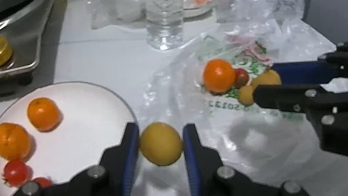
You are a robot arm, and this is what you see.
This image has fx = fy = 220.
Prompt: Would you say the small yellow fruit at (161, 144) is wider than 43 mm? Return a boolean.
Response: false

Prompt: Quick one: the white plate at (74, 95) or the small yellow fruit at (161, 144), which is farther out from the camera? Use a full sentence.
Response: Between the small yellow fruit at (161, 144) and the white plate at (74, 95), the greater distance from the camera belongs to the white plate.

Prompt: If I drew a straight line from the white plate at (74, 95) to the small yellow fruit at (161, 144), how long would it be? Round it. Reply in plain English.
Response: Straight-line distance, the white plate at (74, 95) to the small yellow fruit at (161, 144): 0.18 m.

